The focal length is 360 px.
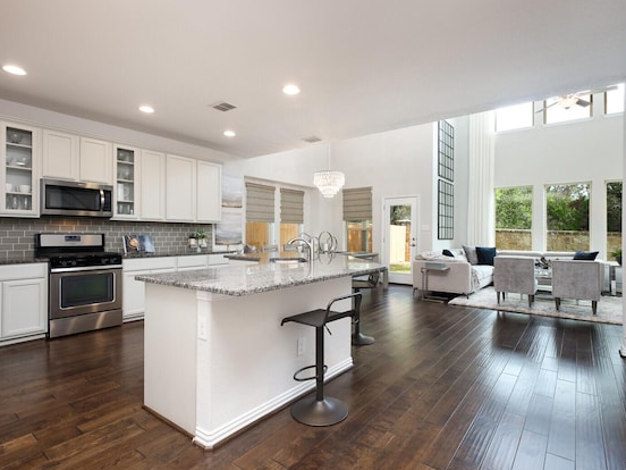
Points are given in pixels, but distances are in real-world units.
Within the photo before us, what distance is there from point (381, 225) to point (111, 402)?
22.0 feet

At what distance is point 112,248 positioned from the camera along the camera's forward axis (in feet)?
16.0

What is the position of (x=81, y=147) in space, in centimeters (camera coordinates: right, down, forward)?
(-277, -105, 428)

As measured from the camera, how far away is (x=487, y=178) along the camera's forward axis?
8.62 metres

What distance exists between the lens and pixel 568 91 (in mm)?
3546

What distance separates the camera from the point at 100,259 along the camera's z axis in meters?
4.25

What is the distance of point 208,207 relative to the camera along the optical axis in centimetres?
568

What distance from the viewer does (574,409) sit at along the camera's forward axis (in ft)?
7.85

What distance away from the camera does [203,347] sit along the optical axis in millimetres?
2004

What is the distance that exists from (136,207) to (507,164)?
8027 mm

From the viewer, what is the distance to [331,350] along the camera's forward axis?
296cm

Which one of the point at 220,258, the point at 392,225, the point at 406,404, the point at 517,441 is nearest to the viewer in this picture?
the point at 517,441

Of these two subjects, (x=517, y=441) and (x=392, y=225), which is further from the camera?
(x=392, y=225)

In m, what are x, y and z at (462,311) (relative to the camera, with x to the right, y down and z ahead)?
(2.20, 1.13, 5.29)

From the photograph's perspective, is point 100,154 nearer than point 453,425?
No

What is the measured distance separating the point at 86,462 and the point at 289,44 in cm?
289

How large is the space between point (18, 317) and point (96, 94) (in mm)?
2425

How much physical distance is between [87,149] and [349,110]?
3.19m

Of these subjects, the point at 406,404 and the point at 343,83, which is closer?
the point at 406,404

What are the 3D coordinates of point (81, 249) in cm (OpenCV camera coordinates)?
(-292, 18, 451)

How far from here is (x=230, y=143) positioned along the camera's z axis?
18.5ft

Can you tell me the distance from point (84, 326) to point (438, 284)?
208 inches

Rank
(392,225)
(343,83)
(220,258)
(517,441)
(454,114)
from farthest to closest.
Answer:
(392,225), (220,258), (454,114), (343,83), (517,441)
